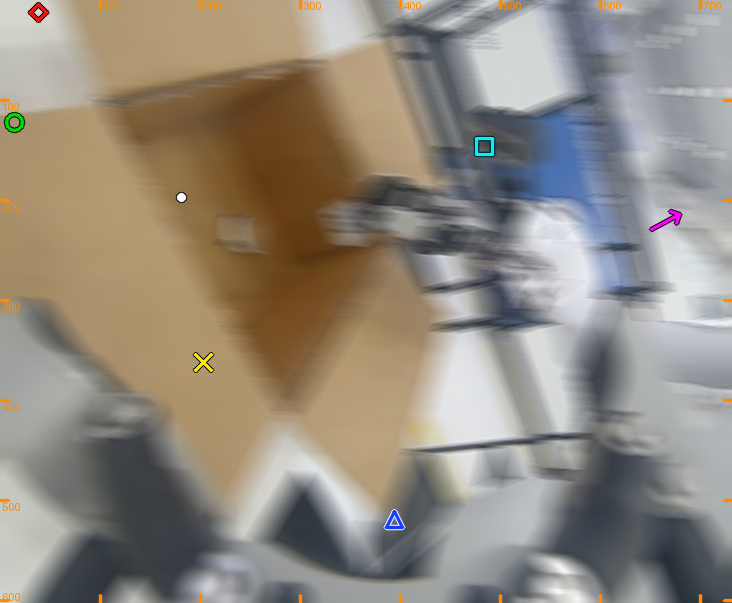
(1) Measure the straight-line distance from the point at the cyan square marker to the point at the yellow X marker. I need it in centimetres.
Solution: about 31.3 centimeters
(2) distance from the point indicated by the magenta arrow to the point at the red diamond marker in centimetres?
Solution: about 638.1 centimeters
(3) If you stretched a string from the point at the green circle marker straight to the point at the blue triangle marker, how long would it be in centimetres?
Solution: about 182.4 centimeters
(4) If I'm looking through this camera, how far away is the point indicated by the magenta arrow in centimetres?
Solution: about 523.1 centimeters
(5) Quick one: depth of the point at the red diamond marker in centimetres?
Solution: about 38.8 centimeters
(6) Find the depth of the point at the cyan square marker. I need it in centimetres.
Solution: about 41.8 centimeters
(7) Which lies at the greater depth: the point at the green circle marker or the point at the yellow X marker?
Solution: the point at the yellow X marker
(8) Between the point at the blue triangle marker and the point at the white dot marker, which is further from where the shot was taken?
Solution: the point at the blue triangle marker
